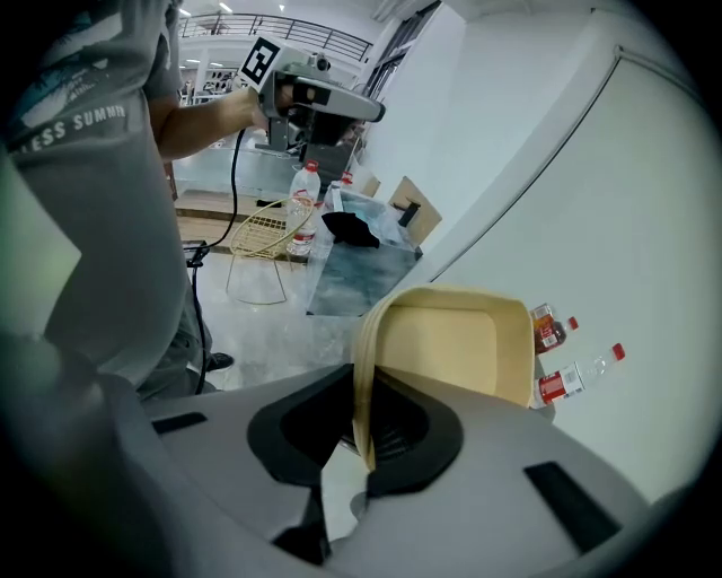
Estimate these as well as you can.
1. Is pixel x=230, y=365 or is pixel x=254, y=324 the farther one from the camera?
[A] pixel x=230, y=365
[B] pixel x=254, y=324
[B] pixel x=254, y=324
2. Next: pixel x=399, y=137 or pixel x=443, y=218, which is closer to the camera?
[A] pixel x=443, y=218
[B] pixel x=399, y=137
[A] pixel x=443, y=218
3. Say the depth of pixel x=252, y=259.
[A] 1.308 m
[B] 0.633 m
[A] 1.308 m
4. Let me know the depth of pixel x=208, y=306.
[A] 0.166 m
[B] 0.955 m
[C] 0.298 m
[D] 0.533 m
[B] 0.955 m
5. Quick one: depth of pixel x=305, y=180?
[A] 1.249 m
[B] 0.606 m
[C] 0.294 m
[A] 1.249 m
